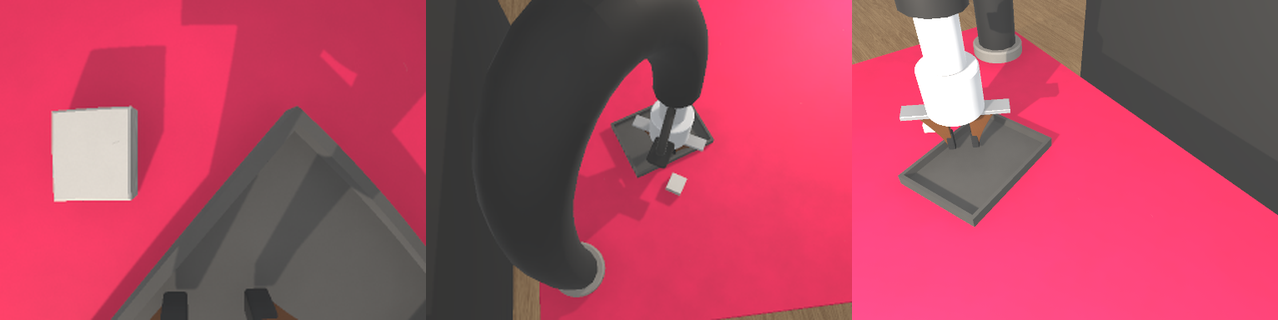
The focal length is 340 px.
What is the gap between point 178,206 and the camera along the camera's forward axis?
13.0cm

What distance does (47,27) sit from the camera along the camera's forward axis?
0.408 feet

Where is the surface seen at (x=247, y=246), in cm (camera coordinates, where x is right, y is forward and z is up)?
(1.4, 12.9, -3.4)

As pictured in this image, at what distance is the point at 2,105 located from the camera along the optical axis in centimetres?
12.4

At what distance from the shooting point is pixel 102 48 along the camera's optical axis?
0.126m

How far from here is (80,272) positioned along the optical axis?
12.8 cm

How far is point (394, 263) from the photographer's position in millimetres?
133

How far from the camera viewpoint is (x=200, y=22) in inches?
5.04

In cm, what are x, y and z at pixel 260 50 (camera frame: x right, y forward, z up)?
(1.9, 13.0, 4.4)

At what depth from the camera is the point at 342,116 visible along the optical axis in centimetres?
13.2

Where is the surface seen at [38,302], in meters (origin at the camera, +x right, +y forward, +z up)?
(-0.079, 0.127, -0.061)

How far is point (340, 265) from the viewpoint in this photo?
131 mm
